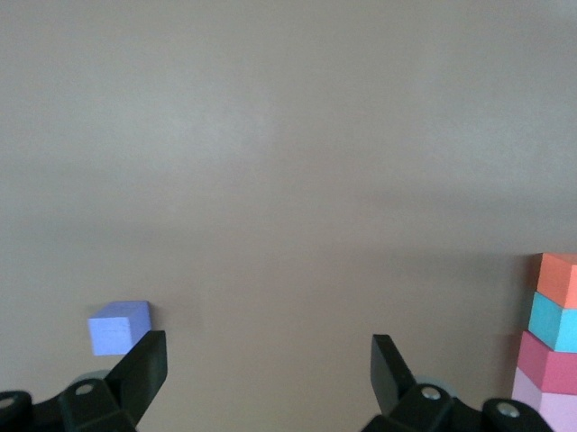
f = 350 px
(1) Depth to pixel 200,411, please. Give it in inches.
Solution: 22.9 in
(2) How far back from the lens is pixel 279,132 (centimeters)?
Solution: 49.1 cm
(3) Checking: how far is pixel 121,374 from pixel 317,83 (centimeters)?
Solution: 44.2 cm
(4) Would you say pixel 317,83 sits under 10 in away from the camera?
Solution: No
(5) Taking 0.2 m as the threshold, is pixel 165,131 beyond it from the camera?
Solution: Yes
